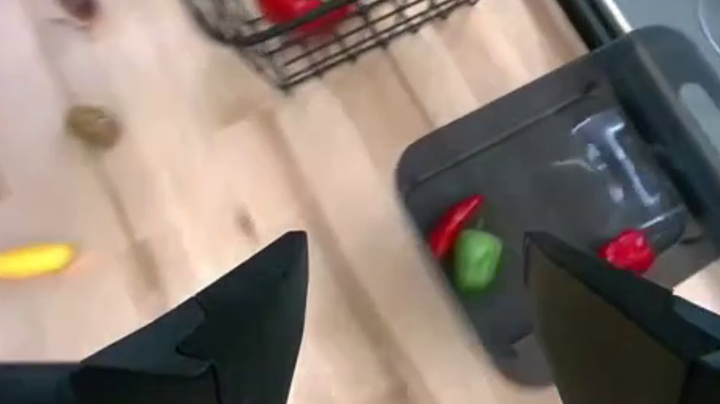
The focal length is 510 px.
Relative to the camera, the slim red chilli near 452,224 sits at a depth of 0.323 metres.
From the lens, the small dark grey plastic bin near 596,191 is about 0.349 metres away.
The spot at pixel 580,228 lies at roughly 0.345 metres from the camera.
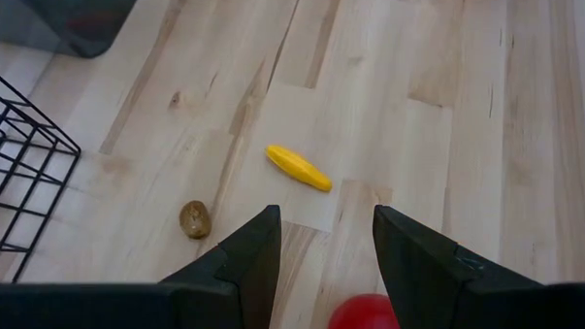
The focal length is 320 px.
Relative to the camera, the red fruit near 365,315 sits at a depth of 0.194 metres.
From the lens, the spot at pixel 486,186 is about 0.263 metres away.
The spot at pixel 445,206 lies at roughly 0.258 metres from the camera.
